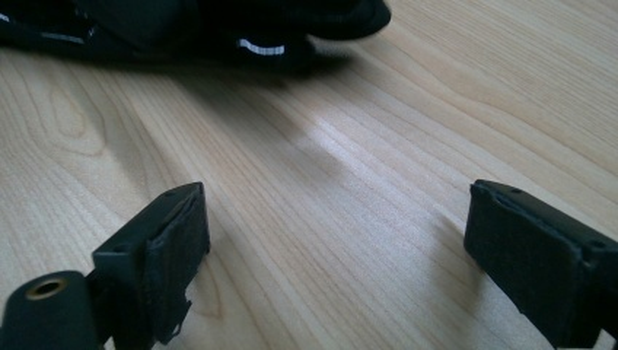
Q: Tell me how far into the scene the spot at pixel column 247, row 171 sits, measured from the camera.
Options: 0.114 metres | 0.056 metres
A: 0.114 metres
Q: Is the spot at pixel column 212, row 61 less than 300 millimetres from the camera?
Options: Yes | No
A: Yes
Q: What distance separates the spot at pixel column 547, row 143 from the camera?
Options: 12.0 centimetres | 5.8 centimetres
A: 12.0 centimetres
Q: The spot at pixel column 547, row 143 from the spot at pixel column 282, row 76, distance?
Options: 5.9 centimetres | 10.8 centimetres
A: 10.8 centimetres
